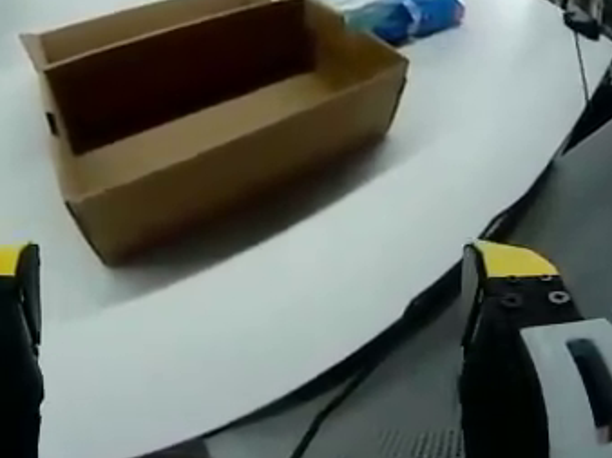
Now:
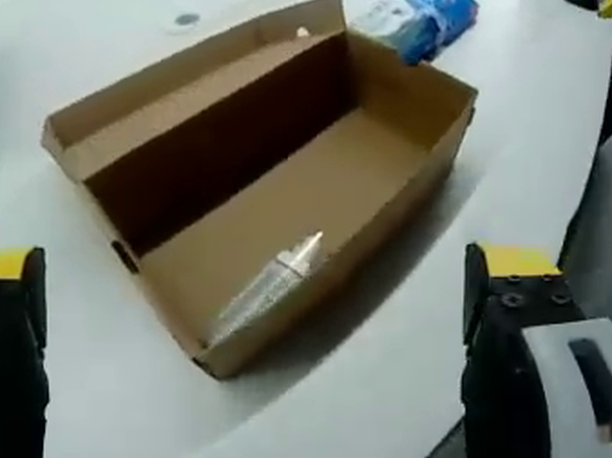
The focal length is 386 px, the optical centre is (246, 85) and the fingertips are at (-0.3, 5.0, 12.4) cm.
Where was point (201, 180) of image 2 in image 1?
[148, 98]
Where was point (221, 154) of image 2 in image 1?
[169, 79]
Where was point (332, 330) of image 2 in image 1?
[224, 244]
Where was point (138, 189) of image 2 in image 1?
[88, 90]
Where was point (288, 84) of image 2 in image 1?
[242, 32]
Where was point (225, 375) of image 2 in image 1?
[112, 261]
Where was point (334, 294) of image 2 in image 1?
[227, 206]
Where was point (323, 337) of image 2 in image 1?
[216, 246]
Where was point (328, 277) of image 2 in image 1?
[217, 179]
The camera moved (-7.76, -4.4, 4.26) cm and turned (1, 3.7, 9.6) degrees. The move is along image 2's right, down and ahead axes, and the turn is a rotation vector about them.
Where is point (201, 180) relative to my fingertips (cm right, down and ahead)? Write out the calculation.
Same point in image 1: (148, 98)
Lens distortion: small
Corrected for the turn = (148, 98) rotated by (-1, -3.7, -9.6) degrees = (125, 124)
Disparity in x = 125 - 201 = -76 px
Pixels from centre = 125 - 246 = -121 px
Depth = (focal length · move right - pixels from centre · move ahead) / disparity = (386 · (-7.76) - (-121) · 4.26) / (-76) = (-2995.36 - (-515.46)) / (-76) = -2479.9 / (-76) = 32.6 cm
Right of the camera ≈ -3.9 cm
Down from the camera ≈ 8.2 cm
Offset = (right, down, depth) - fingertips = (-3.9, 8.2, 32.6) - (-0.3, 5.0, 12.4) = (-3.6, 3.2, 20.2) cm
Is that point where the fingertips would close? no
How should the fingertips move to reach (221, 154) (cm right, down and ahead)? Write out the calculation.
Same point in image 1: (169, 79)
Lens distortion: small
Corrected for the turn = (169, 79) rotated by (-1, -3.7, -9.6) degrees = (143, 101)
Disparity in x = 143 - 221 = -78 px
Pixels from centre = 143 - 246 = -103 px
Depth = (focal length · move right - pixels from centre · move ahead) / disparity = (386 · (-7.76) - (-103) · 4.26) / (-78) = (-2995.36 - (-438.78)) / (-78) = -2556.58 / (-78) = 32.8 cm
Right of the camera ≈ -2.2 cm
Down from the camera ≈ 6.0 cm
Offset = (right, down, depth) - fingertips = (-2.2, 6.0, 32.8) - (-0.3, 5.0, 12.4) = (-1.9, 1.0, 20.4) cm
Is that point where the fingertips would close? no
